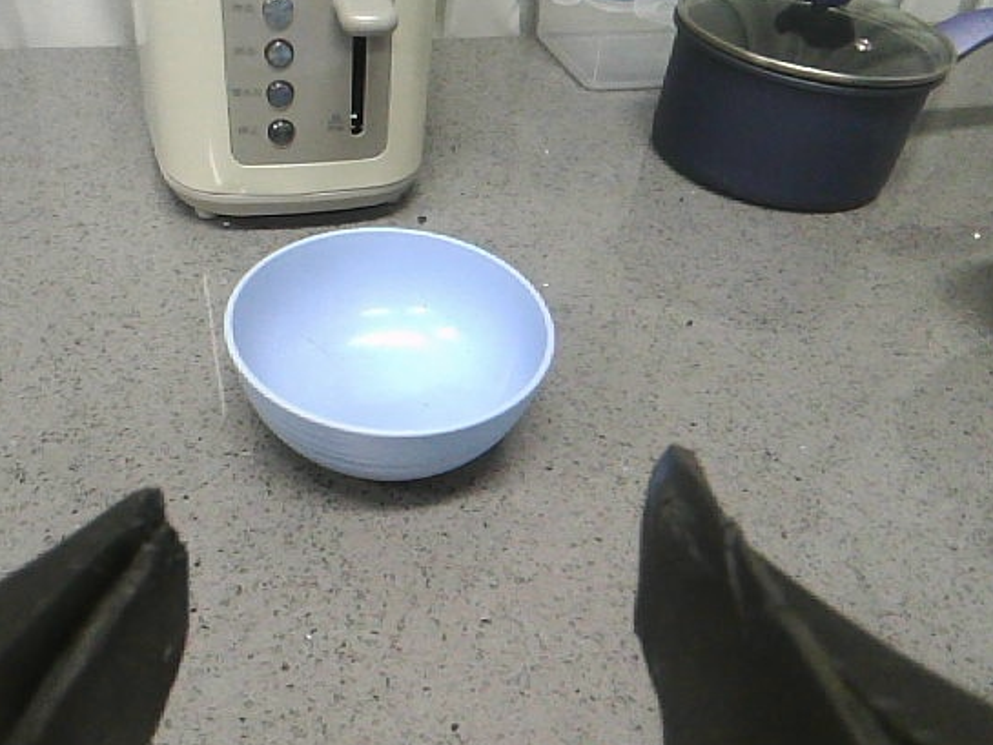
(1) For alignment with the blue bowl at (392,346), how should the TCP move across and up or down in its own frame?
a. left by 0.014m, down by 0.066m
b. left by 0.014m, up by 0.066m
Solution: a
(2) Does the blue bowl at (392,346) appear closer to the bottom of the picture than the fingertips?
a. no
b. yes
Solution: a
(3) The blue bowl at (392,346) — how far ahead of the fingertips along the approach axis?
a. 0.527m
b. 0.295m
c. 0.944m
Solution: b
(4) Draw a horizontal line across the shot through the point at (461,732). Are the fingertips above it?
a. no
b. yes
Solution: b
